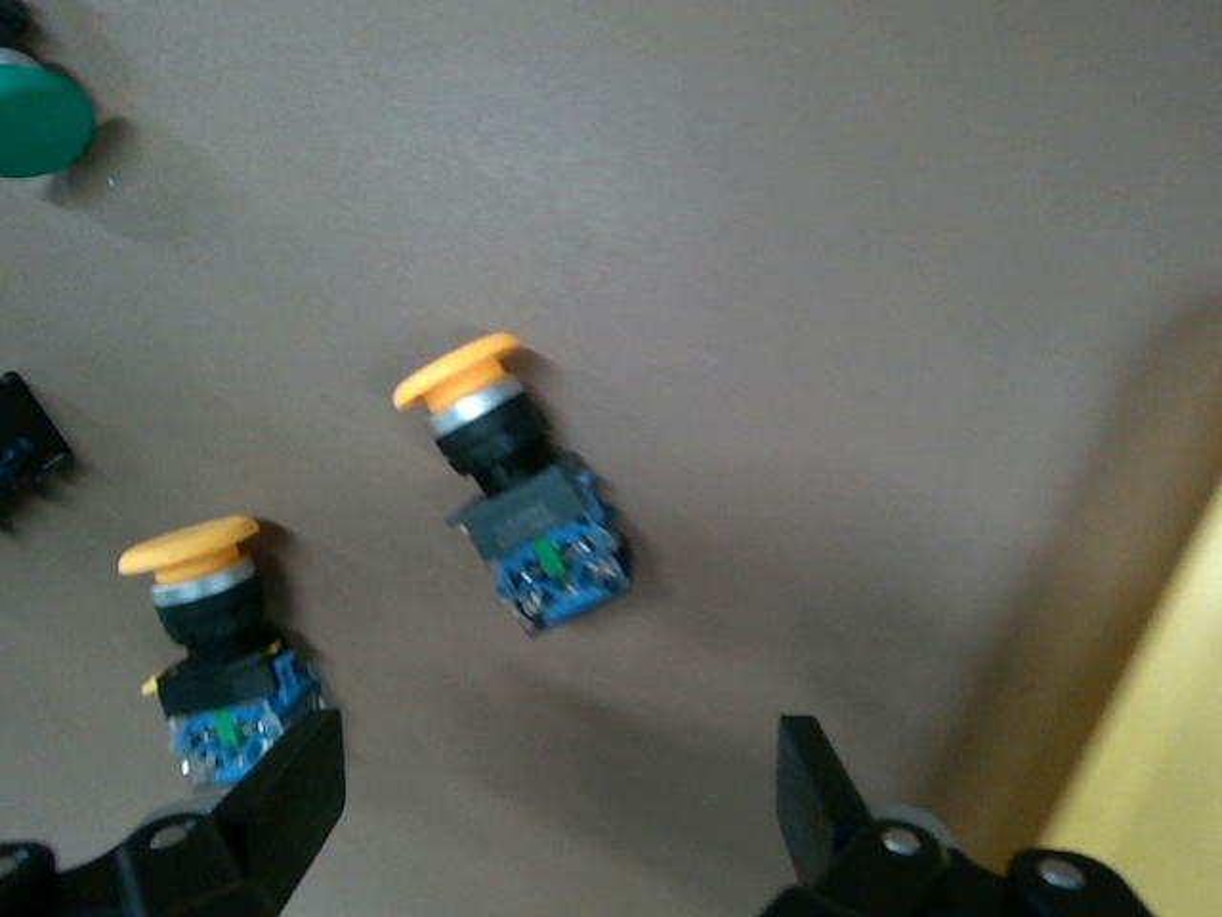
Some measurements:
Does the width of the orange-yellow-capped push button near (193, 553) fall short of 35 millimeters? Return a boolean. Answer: True
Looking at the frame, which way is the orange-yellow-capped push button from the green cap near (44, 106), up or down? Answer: Down.
